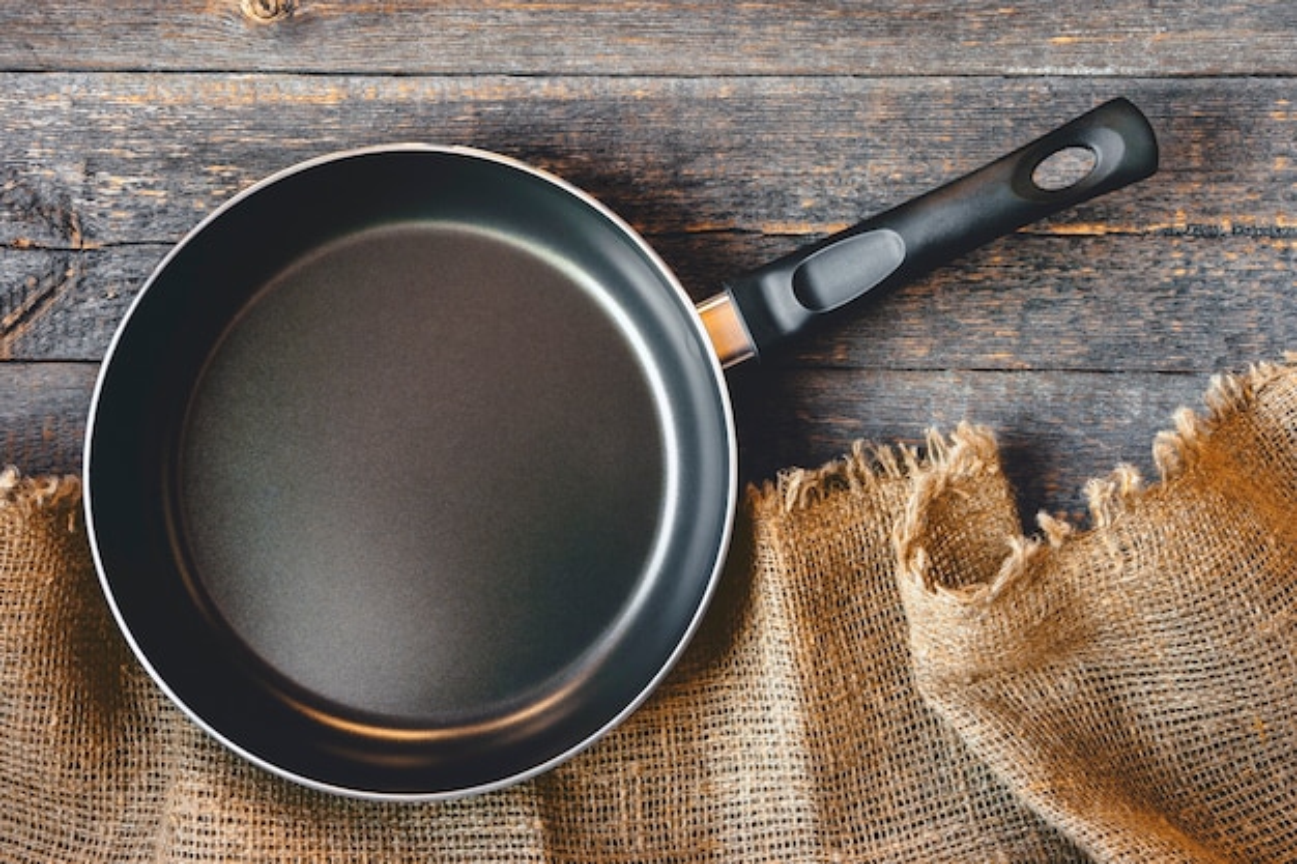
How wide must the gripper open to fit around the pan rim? 240 millimeters
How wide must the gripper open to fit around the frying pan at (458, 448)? 247 millimeters
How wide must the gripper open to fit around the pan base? 192 millimeters
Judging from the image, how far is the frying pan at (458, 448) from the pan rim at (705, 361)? 101 millimeters
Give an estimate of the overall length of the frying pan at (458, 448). 441 millimeters
